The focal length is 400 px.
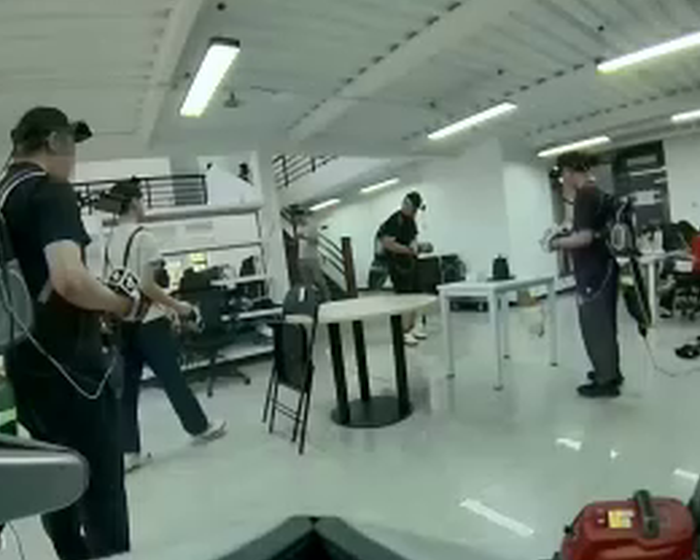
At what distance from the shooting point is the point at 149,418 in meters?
2.923

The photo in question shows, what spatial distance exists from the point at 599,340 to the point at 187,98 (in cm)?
350.0

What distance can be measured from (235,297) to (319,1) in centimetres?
301.4

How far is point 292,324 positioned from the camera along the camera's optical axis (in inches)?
93.80

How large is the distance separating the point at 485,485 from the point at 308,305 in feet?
4.307

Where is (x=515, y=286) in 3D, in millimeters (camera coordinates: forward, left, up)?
(2940, -1230, -38)

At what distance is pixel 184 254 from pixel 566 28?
4484mm

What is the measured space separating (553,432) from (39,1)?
3.985m

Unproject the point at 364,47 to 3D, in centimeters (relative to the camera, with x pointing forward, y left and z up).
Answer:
(339.7, -15.1, 206.4)

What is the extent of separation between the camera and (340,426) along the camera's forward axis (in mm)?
2496

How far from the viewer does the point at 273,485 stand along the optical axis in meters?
1.826

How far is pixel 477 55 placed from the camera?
376.6 cm

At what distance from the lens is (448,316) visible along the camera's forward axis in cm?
327.3

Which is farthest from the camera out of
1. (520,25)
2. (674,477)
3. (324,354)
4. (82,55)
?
(324,354)

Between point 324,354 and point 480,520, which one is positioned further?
point 324,354

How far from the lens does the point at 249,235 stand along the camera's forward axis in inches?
189.77

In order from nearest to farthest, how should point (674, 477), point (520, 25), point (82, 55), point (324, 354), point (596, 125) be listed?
point (674, 477), point (82, 55), point (520, 25), point (324, 354), point (596, 125)

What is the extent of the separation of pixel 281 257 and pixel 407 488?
3758 mm

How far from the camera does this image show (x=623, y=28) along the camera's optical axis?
3.200m

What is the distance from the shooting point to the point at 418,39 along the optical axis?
326.0 centimetres

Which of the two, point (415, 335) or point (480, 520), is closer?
point (480, 520)

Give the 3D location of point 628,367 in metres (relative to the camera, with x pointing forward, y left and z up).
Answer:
(2.888, -2.232, -0.653)

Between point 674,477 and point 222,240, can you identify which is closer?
point 674,477
